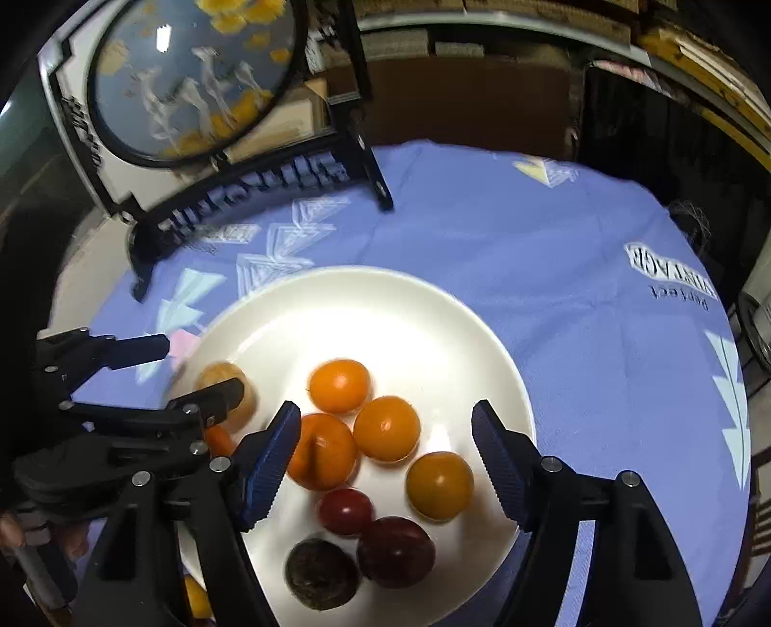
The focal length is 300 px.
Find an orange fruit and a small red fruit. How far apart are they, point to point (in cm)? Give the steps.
Orange fruit: at (387, 428), depth ~ 14.7 cm
Small red fruit: at (346, 511), depth ~ 13.0 cm
Gap in the image plane ~ 4.7 cm
Depth gap = 14.7 - 13.0 = 1.7 cm
Total distance = sqrt(gap in the image plane**2 + depth gap**2) = sqrt(4.7**2 + 1.7**2) = 5.0 cm
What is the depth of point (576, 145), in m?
0.66
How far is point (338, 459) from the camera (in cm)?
14.1
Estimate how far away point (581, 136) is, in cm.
60.9
